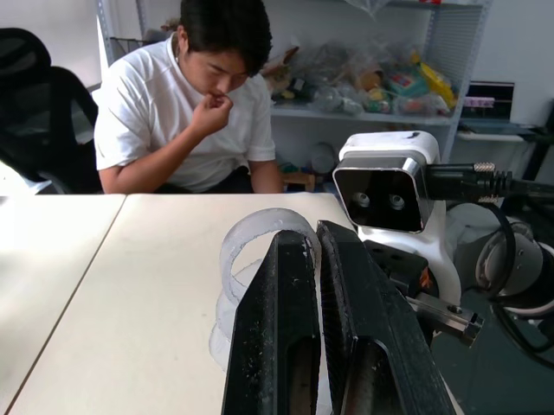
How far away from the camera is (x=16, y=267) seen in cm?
41.5

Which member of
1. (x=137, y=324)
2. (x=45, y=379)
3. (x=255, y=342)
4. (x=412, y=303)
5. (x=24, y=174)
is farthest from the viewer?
(x=24, y=174)

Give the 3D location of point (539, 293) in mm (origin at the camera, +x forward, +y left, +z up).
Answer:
(247, -192, -62)

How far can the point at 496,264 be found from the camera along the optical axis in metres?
0.23

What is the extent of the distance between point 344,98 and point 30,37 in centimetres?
111.8

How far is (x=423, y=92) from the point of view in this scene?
1.45m

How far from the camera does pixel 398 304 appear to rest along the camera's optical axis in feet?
0.21

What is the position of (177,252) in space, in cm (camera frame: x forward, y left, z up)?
(46.5, 13.5, -5.9)

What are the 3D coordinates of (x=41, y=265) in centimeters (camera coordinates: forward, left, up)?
(42.2, 29.4, -7.2)

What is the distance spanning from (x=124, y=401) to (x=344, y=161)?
0.878ft

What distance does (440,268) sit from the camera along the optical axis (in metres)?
0.16

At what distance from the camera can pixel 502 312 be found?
27.3 centimetres

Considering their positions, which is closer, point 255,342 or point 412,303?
point 255,342

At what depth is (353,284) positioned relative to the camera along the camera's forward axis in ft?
0.23

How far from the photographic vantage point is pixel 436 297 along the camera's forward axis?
0.16 meters

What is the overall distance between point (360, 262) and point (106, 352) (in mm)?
327

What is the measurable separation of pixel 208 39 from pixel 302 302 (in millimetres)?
713

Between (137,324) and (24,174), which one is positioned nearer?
(137,324)

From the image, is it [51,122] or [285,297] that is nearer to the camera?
[285,297]

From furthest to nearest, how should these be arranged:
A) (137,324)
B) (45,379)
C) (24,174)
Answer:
(24,174) > (137,324) > (45,379)

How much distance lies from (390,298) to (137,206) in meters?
0.56

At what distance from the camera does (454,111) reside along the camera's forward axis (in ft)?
4.73

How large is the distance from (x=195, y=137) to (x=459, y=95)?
117.0cm
